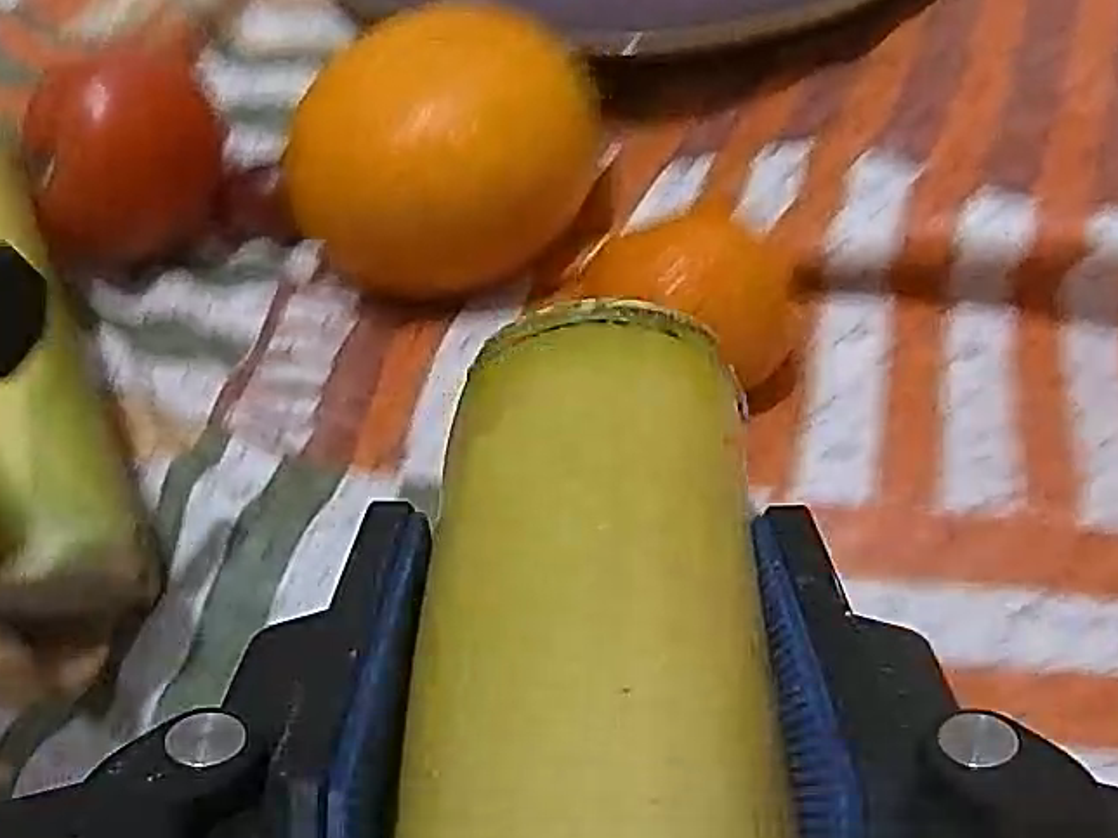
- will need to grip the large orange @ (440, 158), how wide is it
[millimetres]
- About 61 mm.
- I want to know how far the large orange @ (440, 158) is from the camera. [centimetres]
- About 19.2 cm.
